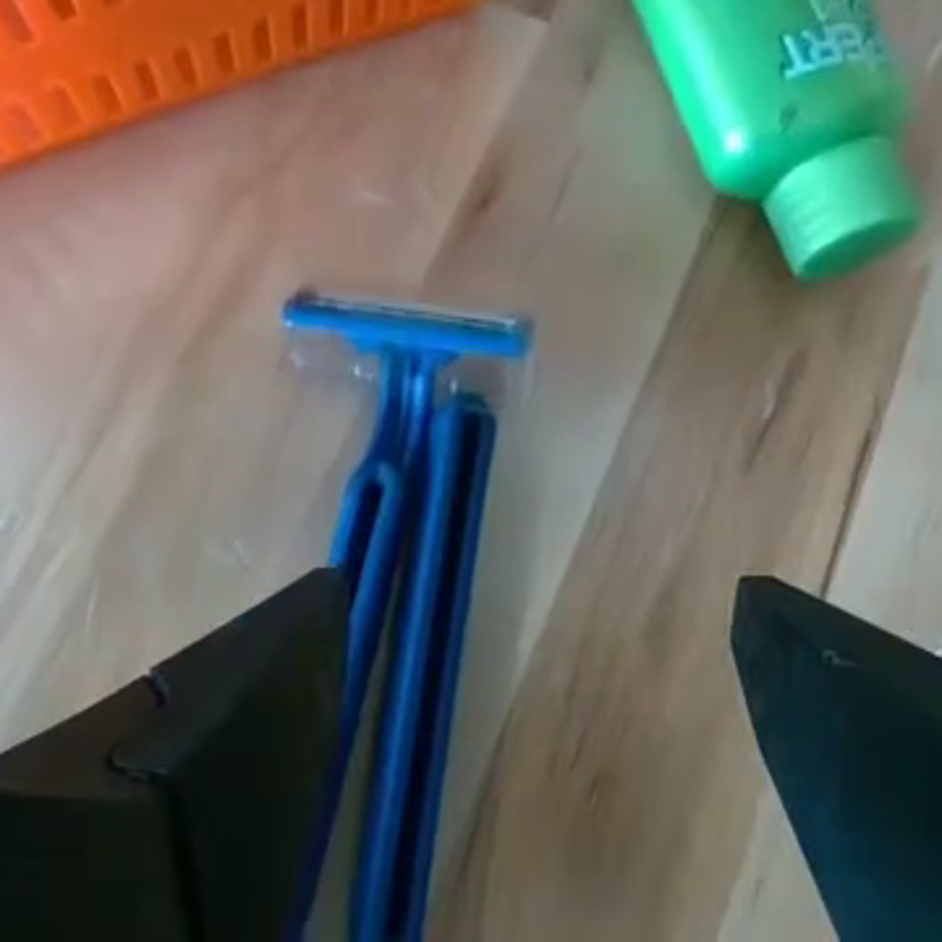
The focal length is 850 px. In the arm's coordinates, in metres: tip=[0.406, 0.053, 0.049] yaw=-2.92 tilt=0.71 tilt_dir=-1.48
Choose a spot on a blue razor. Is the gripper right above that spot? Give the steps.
Blue razor: pixel (406, 511)
Spot straight below the gripper: (511, 660)
Gap right in the picture ≈ -0.018 m
Gap up in the picture ≈ 0.021 m
Picture right, in the arm's axes = (cos(yaw), sin(yaw)) = (cos(-2.92), sin(-2.92)) = (-0.976, -0.220)
Picture up, in the arm's axes = (-sin(yaw), cos(yaw)) = (0.220, -0.976)
Move = gap right · picture right + gap up · picture up = -0.018 · (-0.976, -0.220) + 0.021 · (0.220, -0.976) = (0.022, -0.017) m
Goal = tip + move = (0.406, 0.053) + (0.022, -0.017) = (0.428, 0.036) m
Distance to move = √(0.022² + (-0.017)²) = 0.028 m
Lined up (within 0.02 m)? 0.028 ≥ 0.02, so no
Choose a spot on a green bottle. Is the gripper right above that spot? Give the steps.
Green bottle: pixel (788, 105)
Spot straight below the gripper: (511, 660)
Gap right in the picture ≈ 0.043 m
Gap up in the picture ≈ 0.087 m
Picture right, in the arm's axes = (cos(yaw), sin(yaw)) = (cos(-2.92), sin(-2.92)) = (-0.976, -0.220)
Picture up, in the arm's axes = (-sin(yaw), cos(yaw)) = (0.220, -0.976)
Move = gap right · picture right + gap up · picture up = 0.043 · (-0.976, -0.220) + 0.087 · (0.220, -0.976) = (-0.023, -0.094) m
Goal = tip + move = (0.406, 0.053) + (-0.023, -0.094) = (0.383, -0.041) m
Distance to move = √((-0.023)² + (-0.094)²) = 0.097 m
Lined up (within 0.02 m)? 0.097 ≥ 0.02, so no
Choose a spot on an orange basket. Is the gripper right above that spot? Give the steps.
Orange basket: pixel (19, 95)
Spot straight below the gripper: (511, 660)
Gap right in the picture ≈ -0.081 m
Gap up in the picture ≈ 0.082 m
Picture right, in the arm's axes = (cos(yaw), sin(yaw)) = (cos(-2.92), sin(-2.92)) = (-0.976, -0.220)
Picture up, in the arm's axes = (-sin(yaw), cos(yaw)) = (0.220, -0.976)
Move = gap right · picture right + gap up · picture up = -0.081 · (-0.976, -0.220) + 0.082 · (0.220, -0.976) = (0.097, -0.062) m
Goal = tip + move = (0.406, 0.053) + (0.097, -0.062) = (0.503, -0.009) m
Distance to move = √(0.097² + (-0.062)²) = 0.115 m
Lined up (within 0.02 m)? 0.115 ≥ 0.02, so no
